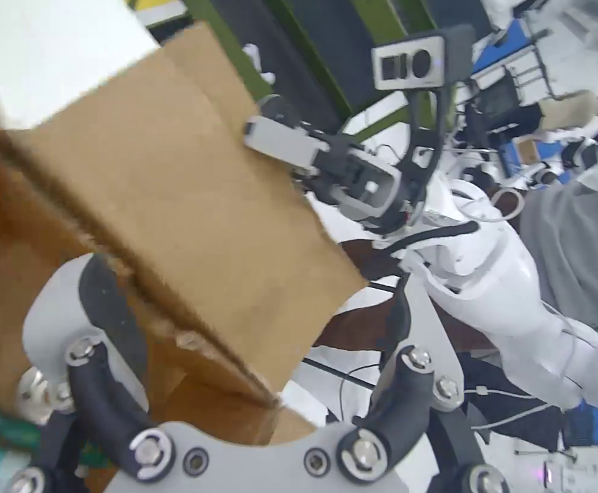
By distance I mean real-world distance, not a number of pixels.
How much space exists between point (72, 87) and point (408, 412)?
40.7 cm

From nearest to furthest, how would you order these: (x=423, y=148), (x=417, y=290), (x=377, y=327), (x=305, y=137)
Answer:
(x=417, y=290) < (x=305, y=137) < (x=423, y=148) < (x=377, y=327)

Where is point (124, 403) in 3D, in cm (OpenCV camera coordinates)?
(-4.2, 3.9, 6.2)

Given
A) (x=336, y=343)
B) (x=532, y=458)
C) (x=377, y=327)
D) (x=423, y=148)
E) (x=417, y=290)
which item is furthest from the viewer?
(x=532, y=458)

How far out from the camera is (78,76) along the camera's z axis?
11.27 inches

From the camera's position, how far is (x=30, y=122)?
0.244 metres

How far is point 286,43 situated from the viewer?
94.5cm

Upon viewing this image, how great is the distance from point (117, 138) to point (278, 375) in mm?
191

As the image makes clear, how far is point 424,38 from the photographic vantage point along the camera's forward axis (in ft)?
0.650

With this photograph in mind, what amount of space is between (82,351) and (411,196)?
0.257m

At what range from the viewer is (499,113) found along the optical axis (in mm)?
3398

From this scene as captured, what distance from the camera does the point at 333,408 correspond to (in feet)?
4.046

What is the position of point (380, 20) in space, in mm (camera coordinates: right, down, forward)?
(163, -452, 591)

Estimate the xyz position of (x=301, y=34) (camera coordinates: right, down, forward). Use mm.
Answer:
(8, -690, 942)

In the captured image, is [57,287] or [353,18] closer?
[57,287]

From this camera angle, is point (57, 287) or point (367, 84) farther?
point (367, 84)

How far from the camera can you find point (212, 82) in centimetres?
17.5

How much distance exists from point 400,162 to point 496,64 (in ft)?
15.216

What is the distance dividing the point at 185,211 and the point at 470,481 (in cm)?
16.9

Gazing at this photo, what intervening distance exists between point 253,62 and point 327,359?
3.735 feet

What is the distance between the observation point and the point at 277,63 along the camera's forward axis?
886 mm

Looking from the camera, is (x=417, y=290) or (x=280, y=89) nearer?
(x=417, y=290)

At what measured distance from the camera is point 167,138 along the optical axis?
158mm
